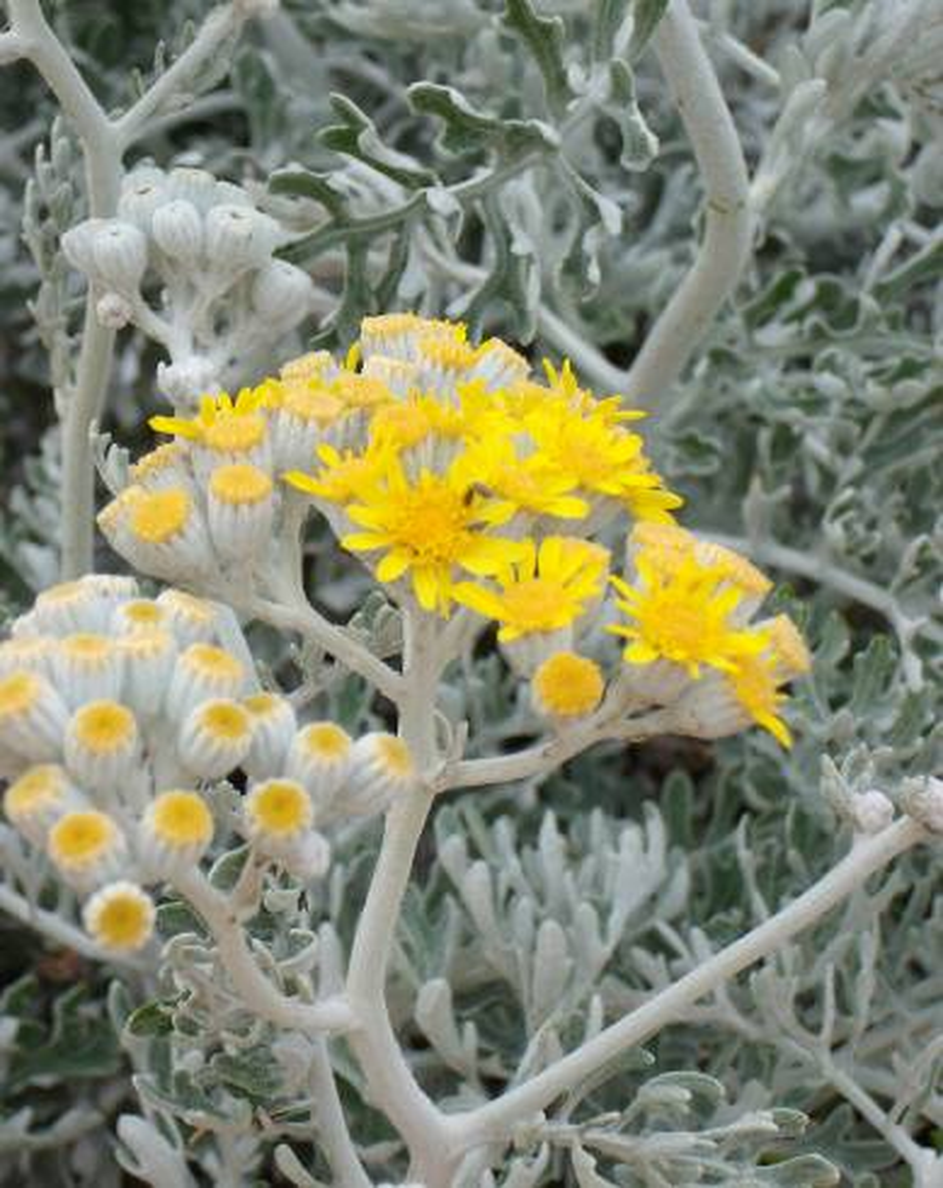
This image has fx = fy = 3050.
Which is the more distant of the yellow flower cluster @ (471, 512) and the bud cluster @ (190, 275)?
It's the bud cluster.
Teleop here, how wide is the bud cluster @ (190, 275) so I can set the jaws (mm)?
It's about 19mm across.
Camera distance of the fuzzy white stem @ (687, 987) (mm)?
254mm from the camera.
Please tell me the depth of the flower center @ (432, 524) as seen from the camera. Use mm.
Depth: 243mm.
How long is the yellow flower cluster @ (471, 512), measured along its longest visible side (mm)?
close to 56mm
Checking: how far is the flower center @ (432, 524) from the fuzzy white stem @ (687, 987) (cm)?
Best guess: 4.5cm.
